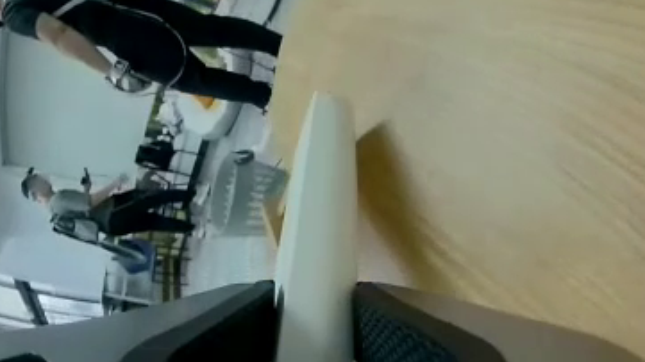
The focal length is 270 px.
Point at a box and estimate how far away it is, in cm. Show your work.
Position in the image: (313, 246)
Endpoints: (278, 259), (356, 261)
Size in the image = √((356 - 278)² + (261 - 259)²) = 78 px
True size ≈ 3.1 cm
Distance = focal length · true size / size in the image = 270 · 3.1 / 78 = 10.7 cm
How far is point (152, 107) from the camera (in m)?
2.641
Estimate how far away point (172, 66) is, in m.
1.038
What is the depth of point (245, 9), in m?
1.958
